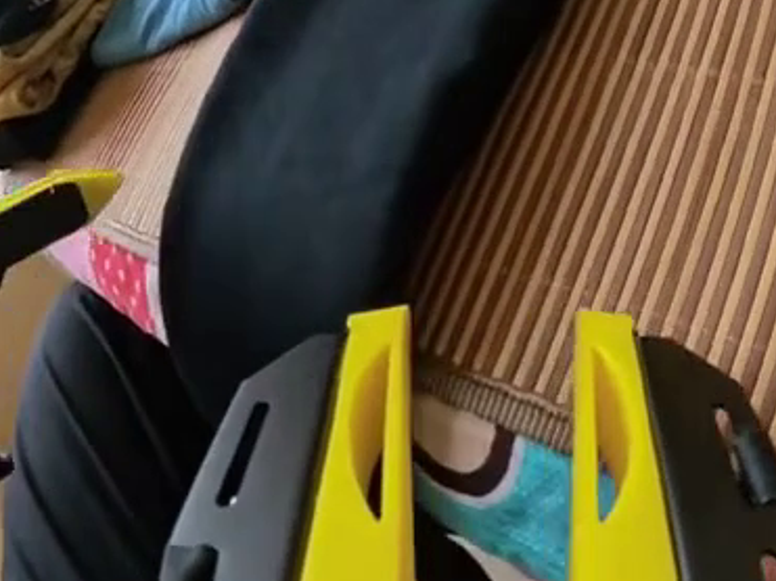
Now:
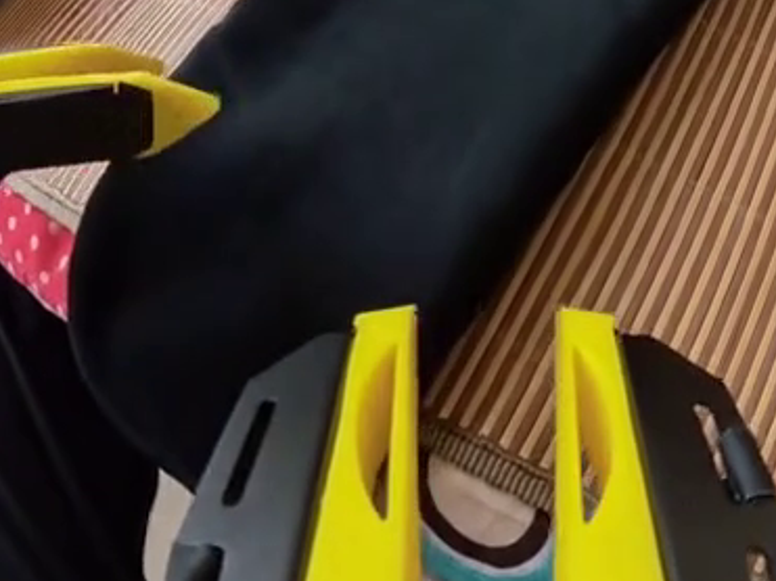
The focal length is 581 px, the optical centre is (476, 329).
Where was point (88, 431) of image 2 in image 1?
[193, 435]
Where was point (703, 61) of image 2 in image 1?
out of view
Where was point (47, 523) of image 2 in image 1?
[150, 512]
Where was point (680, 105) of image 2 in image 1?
out of view
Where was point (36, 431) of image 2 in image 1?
[145, 437]
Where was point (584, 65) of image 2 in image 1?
out of view
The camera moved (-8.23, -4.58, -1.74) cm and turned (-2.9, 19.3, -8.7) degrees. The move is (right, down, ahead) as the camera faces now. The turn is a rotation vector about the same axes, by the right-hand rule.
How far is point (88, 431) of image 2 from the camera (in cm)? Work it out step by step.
Same point in image 1: (193, 435)
Lens distortion: too large to triangulate
Estimated depth ~ 31.1 cm
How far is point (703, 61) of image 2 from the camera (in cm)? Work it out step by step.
Same point in image 1: out of view, so can't triangulate
Estimated depth ~ 23.6 cm
